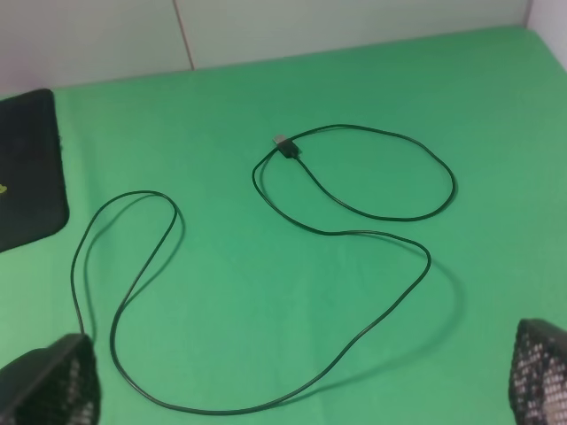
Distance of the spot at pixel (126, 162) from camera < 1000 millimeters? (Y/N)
Y
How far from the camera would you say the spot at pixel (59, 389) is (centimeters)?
9.7 centimeters
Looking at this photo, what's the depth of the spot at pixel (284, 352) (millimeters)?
382 millimeters
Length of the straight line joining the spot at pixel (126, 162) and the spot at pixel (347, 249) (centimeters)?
25.1 centimeters
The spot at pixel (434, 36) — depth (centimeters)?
62.9 centimeters
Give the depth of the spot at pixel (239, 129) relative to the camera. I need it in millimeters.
558 millimeters
